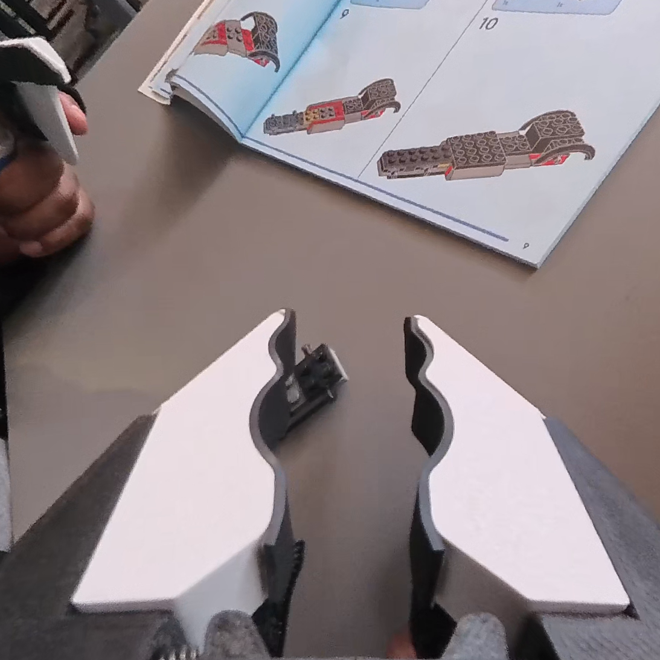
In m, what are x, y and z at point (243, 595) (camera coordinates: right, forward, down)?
(-0.012, 0.068, 0.039)

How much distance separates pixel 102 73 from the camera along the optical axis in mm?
471

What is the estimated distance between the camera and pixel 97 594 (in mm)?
63

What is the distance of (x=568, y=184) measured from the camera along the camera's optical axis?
164 millimetres

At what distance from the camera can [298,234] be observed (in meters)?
0.23

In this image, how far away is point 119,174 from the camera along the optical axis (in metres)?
0.37

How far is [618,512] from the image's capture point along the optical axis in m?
0.07

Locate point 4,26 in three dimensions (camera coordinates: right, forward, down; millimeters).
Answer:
(-1744, 2879, -1619)

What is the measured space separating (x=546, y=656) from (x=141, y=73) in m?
0.47

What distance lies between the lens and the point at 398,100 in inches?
9.05

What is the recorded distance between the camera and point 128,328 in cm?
28.0

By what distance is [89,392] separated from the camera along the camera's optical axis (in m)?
0.28

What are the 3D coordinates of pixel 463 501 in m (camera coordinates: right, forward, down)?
(0.022, 0.075, 0.028)
